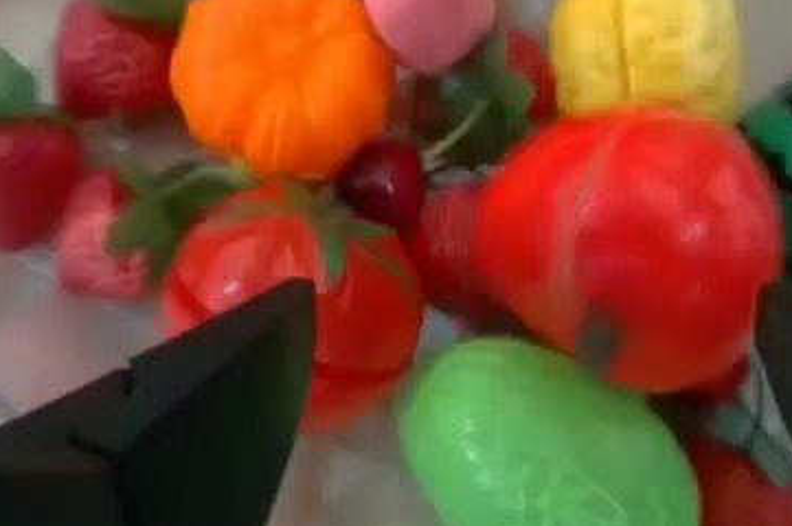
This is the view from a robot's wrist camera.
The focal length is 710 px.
For the green fruit at x=534, y=456 to be deleted by the crop, which half of the frame should be trimmed off, right or left?
Right

Is less or more of the lemon at x=648, y=33 found on the photo's left half than on its right half?
Less

